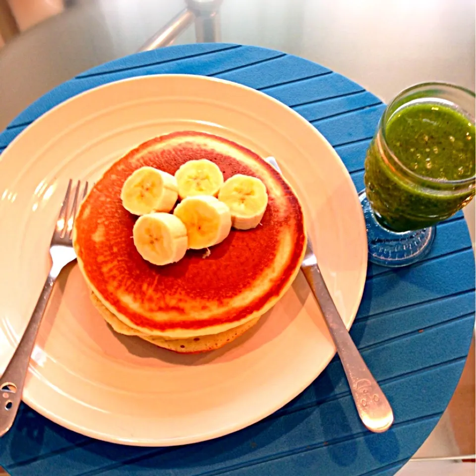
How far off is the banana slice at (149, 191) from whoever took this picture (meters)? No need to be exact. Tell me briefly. Depth: 0.36m.
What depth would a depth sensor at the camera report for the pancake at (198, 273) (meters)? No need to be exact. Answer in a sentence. It's 0.36m away.
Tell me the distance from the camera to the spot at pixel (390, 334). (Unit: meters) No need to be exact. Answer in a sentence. The spot at pixel (390, 334) sits about 0.37m away.
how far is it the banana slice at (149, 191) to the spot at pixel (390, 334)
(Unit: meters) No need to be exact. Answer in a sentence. It comes to 0.17m.
